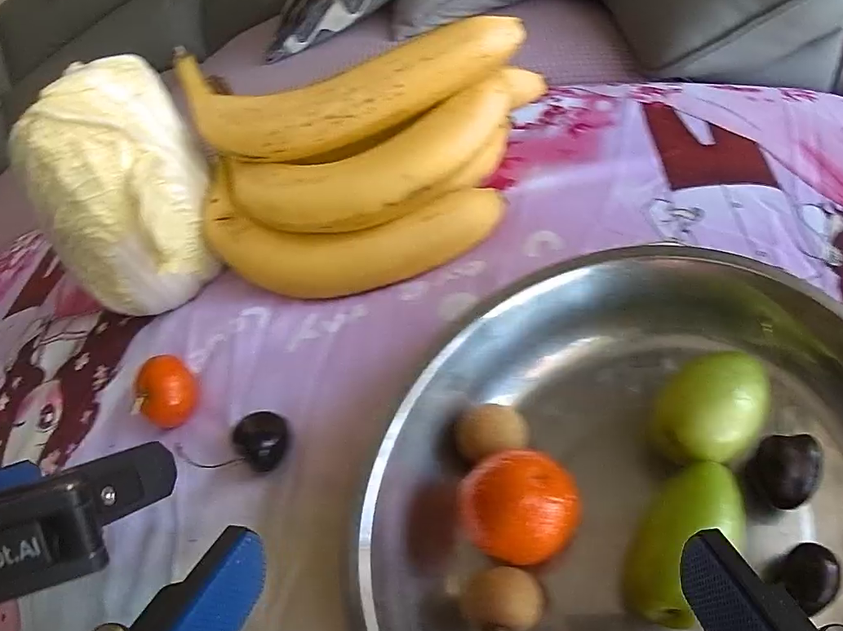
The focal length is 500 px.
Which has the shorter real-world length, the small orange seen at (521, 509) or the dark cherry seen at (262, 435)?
The dark cherry
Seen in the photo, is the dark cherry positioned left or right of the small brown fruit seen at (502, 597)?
Left
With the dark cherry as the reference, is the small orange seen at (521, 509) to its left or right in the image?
Right
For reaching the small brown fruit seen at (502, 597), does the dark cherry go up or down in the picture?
Down
